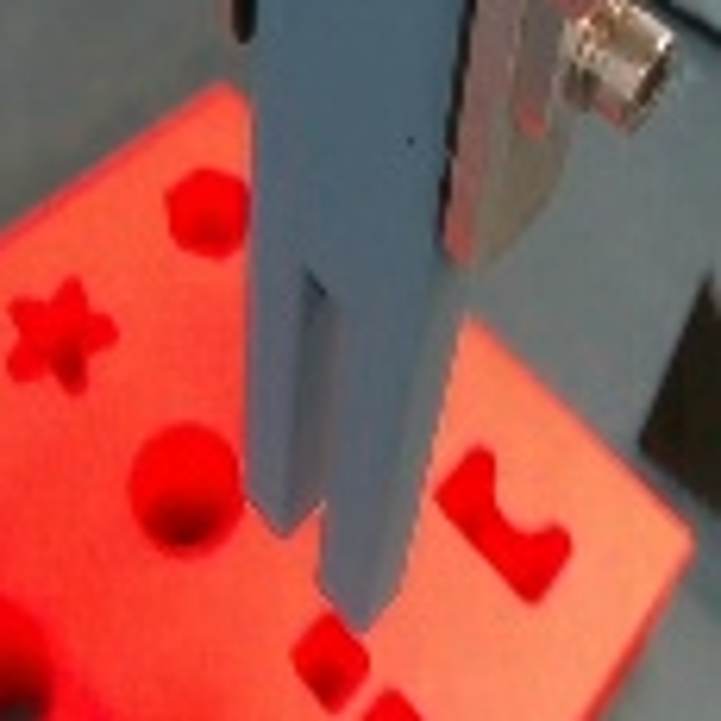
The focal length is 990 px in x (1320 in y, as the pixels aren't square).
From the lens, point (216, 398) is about 331 millimeters away.
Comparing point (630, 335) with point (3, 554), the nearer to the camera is point (3, 554).
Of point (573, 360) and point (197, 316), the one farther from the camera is point (573, 360).
